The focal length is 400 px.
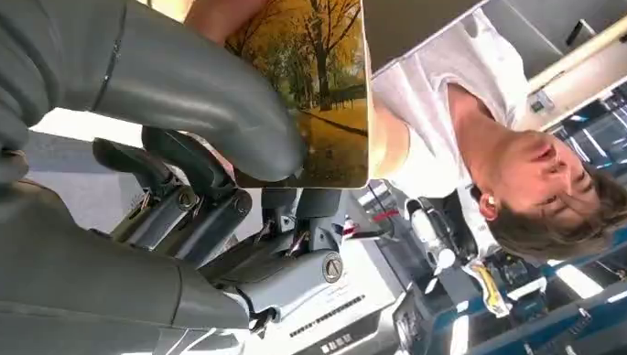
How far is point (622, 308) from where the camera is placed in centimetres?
313.1

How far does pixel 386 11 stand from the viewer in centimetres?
31.6

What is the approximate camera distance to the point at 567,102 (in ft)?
8.07

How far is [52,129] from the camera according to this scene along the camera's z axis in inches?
21.23

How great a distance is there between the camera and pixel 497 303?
74.29 inches
